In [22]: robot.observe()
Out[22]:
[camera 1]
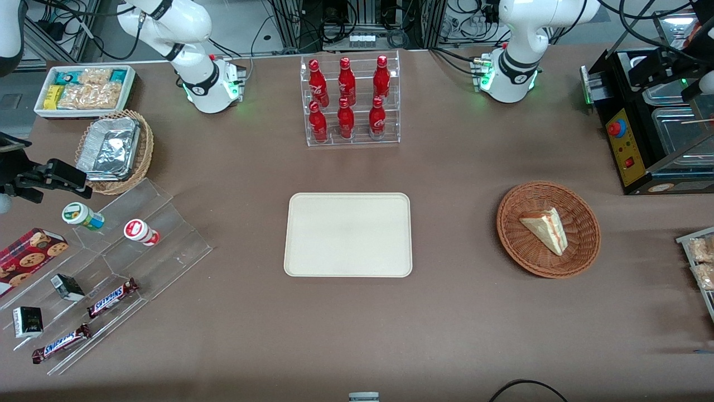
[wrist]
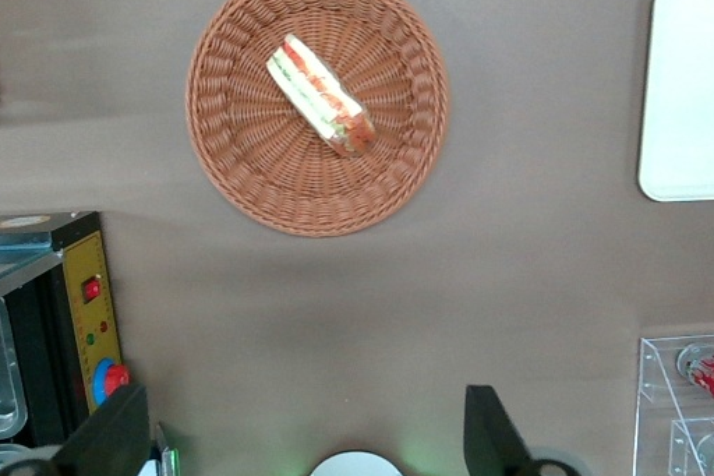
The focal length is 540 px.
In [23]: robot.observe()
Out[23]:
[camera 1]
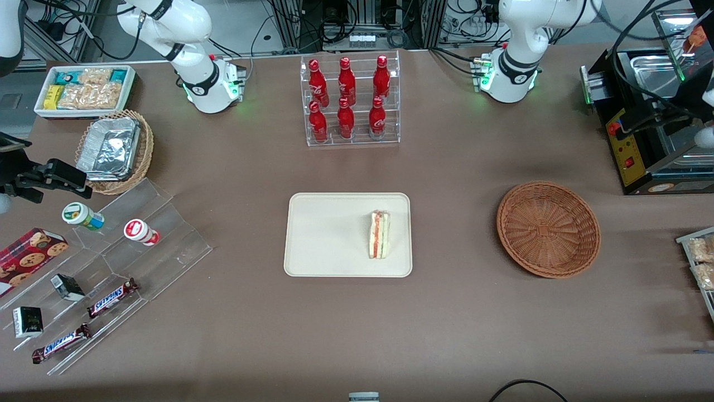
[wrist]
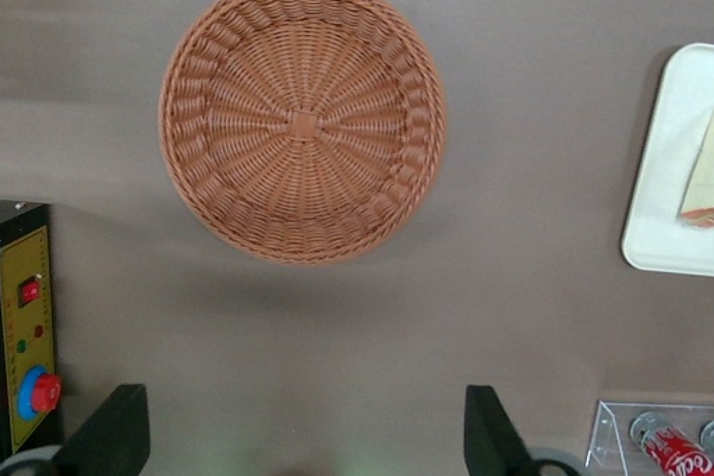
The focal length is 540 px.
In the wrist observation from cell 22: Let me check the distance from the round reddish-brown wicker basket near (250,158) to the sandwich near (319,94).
5.9 inches

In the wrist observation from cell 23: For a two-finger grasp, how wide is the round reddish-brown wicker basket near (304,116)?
11.4 inches

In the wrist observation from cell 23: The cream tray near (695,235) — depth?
25.7 inches

